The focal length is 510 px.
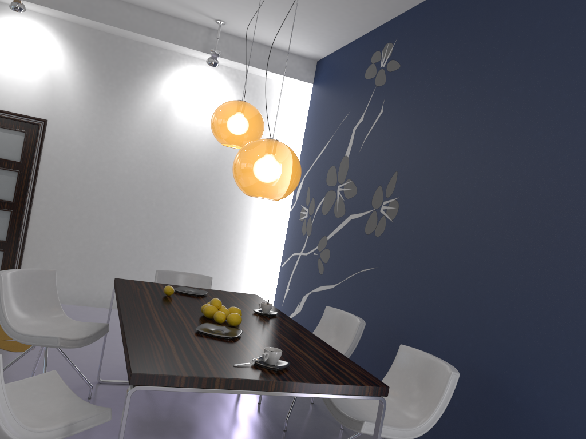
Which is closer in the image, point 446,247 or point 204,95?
point 446,247

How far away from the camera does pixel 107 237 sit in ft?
19.8

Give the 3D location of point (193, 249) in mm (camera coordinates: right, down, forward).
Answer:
(-1253, 379, 6407)

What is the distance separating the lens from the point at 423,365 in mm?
2979

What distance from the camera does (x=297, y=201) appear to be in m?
6.34

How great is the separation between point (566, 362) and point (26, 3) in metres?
5.89

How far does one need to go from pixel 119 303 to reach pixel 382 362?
214 cm

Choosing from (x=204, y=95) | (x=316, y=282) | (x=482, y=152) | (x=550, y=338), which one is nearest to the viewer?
(x=550, y=338)

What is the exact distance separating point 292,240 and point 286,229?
0.91 feet

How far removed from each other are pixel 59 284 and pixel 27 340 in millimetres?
3055

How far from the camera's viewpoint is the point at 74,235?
5.90 m

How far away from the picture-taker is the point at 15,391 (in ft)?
7.40

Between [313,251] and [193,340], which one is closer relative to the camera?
[193,340]

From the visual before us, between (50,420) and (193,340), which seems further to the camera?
(193,340)

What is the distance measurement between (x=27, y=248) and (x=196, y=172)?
2.10 meters

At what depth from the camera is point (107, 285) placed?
6.07 m

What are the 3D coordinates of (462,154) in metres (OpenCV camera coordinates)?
(1.19, -0.46, 3.57)

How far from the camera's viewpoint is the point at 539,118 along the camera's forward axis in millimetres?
2982

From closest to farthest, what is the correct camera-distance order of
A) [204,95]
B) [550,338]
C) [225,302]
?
[550,338] → [225,302] → [204,95]

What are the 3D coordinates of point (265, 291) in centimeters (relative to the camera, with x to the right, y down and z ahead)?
(-36, 97, 678)

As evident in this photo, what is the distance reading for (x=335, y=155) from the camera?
5.52 m

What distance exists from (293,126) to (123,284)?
3.81m

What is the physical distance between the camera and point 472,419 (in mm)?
3070
